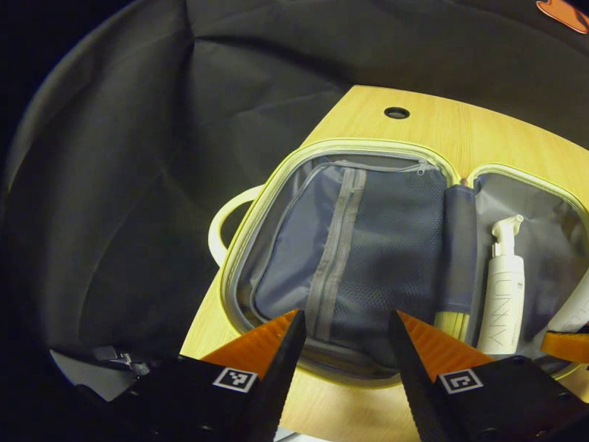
> the camera and the pale yellow-green suitcase near (260,201) more than 11 cm apart?
Yes
> If you measured straight from the white pump bottle near (501,297) to the wooden table near (510,144) with a ruler, what would you get?
Approximately 40.3 cm
> Can you estimate how far the spot at (266,299) is from the pale yellow-green suitcase near (260,201)?
Approximately 12.0 cm
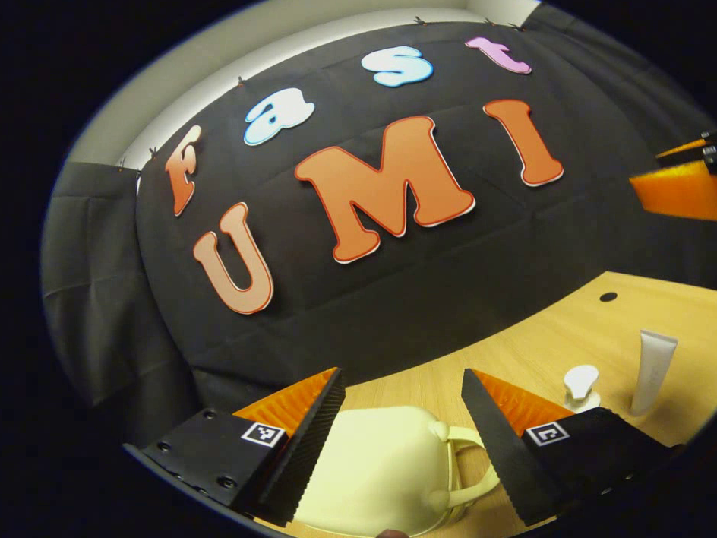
> the camera and the spot at (519,219) more than 40 cm apart?
Yes
> If you measured straight from the spot at (542,207) to the spot at (402,190) with a ruler, what would you get?
Approximately 41.7 cm
> Can you estimate how far the spot at (275,416) is from the spot at (295,430)?
Approximately 1.5 cm
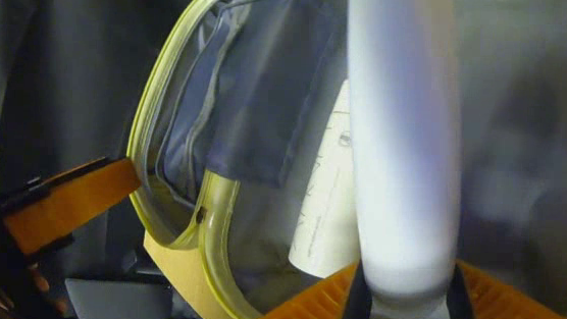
> the camera and the pump bottle near (325,195) more than 40 cm apart?
No
> If you measured straight from the white tube near (404,105) to the spot at (264,195) with a ruler, what would you get?
Approximately 16.8 cm
> Can you estimate how far the pump bottle near (325,195) is from the spot at (492,54)?
Approximately 14.9 cm
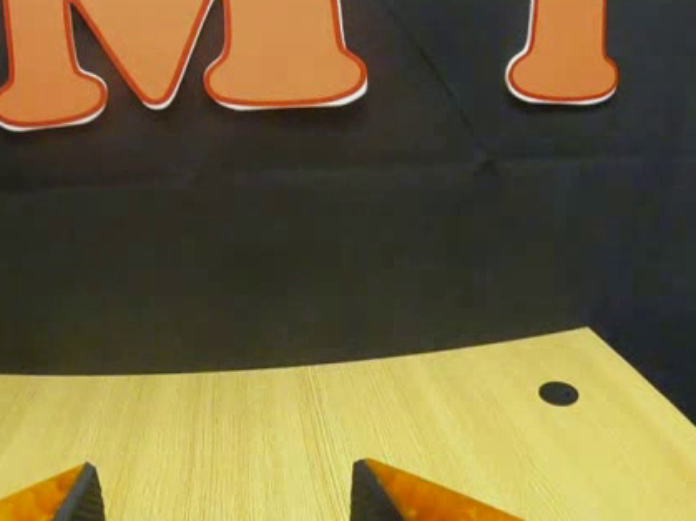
> the camera and the spot at (472,326) more than 40 cm apart?
Yes
> If you measured straight from the spot at (655,304) to the bench near (274,493) with a ruler, what would you get?
Approximately 64.3 cm
> Can you estimate how far the spot at (17,332) is from the spot at (256,128)?
Approximately 41.1 cm
